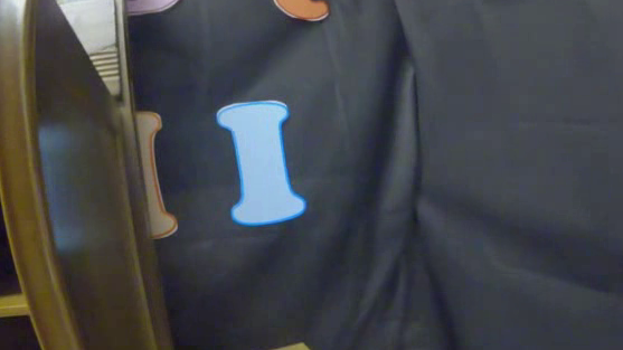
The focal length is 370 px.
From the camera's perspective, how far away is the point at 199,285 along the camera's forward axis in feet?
2.35

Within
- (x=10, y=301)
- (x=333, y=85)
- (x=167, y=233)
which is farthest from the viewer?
(x=333, y=85)

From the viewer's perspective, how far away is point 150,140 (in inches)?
27.29

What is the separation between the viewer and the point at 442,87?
0.89m

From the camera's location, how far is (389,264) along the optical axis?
0.96 meters

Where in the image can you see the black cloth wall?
(507, 218)

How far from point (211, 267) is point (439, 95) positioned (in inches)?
29.76

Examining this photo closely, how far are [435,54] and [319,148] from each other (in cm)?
45.3

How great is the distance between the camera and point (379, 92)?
0.92 metres

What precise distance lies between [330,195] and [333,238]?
11.8 centimetres

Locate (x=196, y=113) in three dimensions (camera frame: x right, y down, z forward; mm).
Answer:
(-239, -156, 738)

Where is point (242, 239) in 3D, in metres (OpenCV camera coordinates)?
(-0.150, 0.161, 0.762)

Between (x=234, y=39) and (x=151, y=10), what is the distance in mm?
210

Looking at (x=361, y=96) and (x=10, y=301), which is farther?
(x=361, y=96)

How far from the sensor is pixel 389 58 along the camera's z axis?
947 millimetres

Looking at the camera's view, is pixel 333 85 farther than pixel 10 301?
Yes

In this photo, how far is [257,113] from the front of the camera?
0.79 m

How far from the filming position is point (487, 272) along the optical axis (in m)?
0.81
